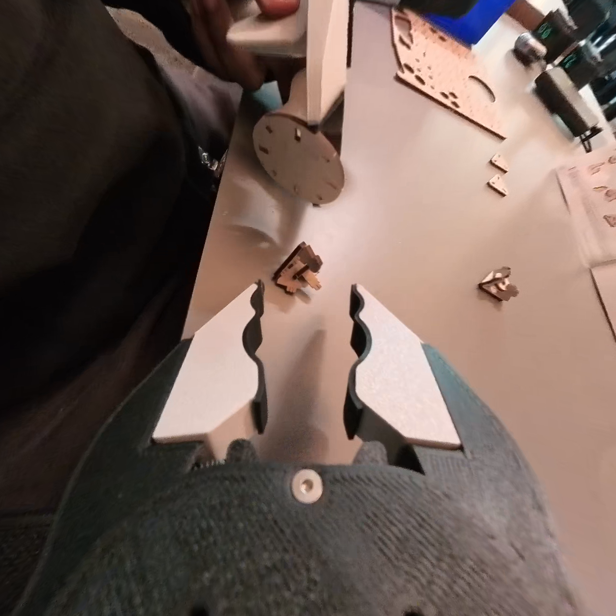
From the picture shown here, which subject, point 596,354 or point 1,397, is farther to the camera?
point 596,354

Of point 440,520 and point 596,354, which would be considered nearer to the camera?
point 440,520

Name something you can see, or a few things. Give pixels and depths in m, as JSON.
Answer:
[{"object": "dark sleeve", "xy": [99, 200], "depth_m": 0.128}, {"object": "flat perforated plywood sheet", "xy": [446, 70], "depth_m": 0.360}, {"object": "pale grey table", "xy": [416, 233], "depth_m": 0.230}]

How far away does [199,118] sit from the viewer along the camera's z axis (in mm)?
224

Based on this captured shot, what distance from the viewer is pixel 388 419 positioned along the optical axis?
66 mm

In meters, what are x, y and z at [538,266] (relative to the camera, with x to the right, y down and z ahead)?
(0.253, -0.046, 0.285)

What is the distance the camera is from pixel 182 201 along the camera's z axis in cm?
16.3

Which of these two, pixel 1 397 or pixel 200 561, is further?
pixel 1 397

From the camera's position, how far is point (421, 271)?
0.711 feet

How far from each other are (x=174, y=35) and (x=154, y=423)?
256 millimetres

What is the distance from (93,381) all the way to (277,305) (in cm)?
12.4

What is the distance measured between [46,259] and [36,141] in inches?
1.92

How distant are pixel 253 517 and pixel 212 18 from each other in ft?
0.764

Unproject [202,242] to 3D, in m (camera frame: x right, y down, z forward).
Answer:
(-0.068, -0.042, 0.166)

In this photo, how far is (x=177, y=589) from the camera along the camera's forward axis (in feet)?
0.126

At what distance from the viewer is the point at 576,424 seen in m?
0.222

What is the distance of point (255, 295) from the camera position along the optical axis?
119mm

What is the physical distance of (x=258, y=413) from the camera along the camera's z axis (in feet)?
0.237
